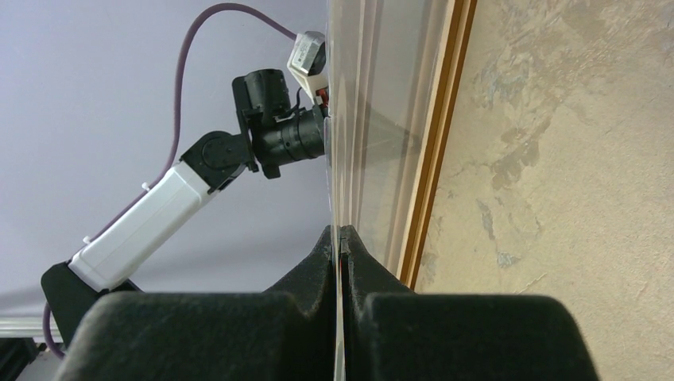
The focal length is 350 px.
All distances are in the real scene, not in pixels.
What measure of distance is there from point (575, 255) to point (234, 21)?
501mm

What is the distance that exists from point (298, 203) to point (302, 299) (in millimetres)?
605

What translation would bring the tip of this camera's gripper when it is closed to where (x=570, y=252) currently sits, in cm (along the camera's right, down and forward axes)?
(13.9, 1.9, 5.7)

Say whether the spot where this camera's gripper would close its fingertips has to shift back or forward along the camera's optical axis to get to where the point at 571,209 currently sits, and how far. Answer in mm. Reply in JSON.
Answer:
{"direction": "forward", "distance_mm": 58}

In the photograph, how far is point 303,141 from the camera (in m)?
0.416

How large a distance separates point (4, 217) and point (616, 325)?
2.820 feet

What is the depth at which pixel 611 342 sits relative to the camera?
0.177 meters

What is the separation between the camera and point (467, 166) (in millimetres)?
329

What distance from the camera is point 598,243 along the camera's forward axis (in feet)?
0.616

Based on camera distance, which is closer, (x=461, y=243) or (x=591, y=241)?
(x=591, y=241)

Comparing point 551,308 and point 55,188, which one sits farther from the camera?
point 55,188

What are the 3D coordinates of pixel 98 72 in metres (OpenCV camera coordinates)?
(-0.360, -0.182, 0.502)

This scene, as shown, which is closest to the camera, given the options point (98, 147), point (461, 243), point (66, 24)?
point (461, 243)

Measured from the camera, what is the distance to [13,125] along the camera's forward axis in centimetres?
52.9

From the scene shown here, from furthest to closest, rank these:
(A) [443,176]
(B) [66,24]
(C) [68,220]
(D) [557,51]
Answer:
(C) [68,220] > (B) [66,24] > (A) [443,176] > (D) [557,51]

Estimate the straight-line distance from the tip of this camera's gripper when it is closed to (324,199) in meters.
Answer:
0.526

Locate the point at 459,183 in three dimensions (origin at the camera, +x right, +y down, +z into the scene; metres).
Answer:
(0.115, -0.013, 0.344)

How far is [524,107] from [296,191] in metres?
0.465

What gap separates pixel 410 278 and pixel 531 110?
25.8 centimetres

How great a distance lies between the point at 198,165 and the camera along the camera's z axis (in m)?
0.413

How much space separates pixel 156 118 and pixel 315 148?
0.991ft

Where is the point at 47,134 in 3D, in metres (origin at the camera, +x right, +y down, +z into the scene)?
(-0.470, -0.098, 0.540)

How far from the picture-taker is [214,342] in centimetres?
3.1

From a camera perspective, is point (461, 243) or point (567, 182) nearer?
point (567, 182)

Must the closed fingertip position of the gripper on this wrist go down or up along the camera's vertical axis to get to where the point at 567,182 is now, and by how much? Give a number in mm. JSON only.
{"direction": "up", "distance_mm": 24}

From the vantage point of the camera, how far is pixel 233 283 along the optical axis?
76.0cm

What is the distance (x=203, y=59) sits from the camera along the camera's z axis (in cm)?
51.1
